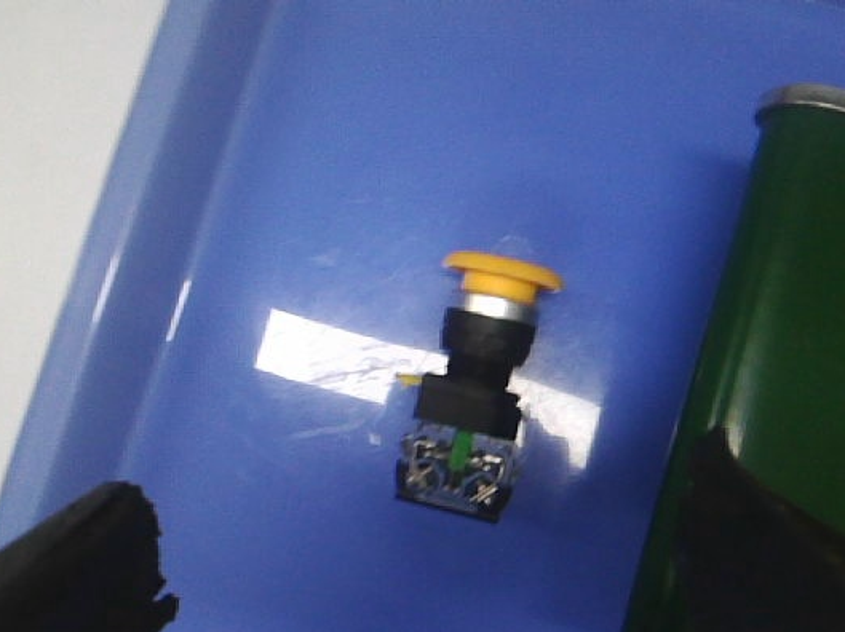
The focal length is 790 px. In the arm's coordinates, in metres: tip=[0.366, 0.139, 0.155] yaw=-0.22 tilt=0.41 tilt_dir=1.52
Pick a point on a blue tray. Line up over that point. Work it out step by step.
Blue tray: pixel (315, 147)
Going straight down, the gripper lands at: (431, 480)
Error right in the picture: about -0.044 m
Error up in the picture: about 0.109 m
Picture right, in the arm's axes = (cos(yaw), sin(yaw)) = (cos(-0.22), sin(-0.22)) = (0.976, -0.218)
Picture up, in the arm's axes = (-sin(yaw), cos(yaw)) = (0.218, 0.976)
Move = error right * picture right + error up * picture up = -0.044 * (0.976, -0.218) + 0.109 * (0.218, 0.976) = (-0.019, 0.116) m
Goal = tip + move = (0.366, 0.139) + (-0.019, 0.116) = (0.347, 0.255) m
Distance to move = sqrt((-0.019)^2 + 0.116^2) = 0.118 m
Lined up already (within 0.02 m)? 0.118 >= 0.02, so no
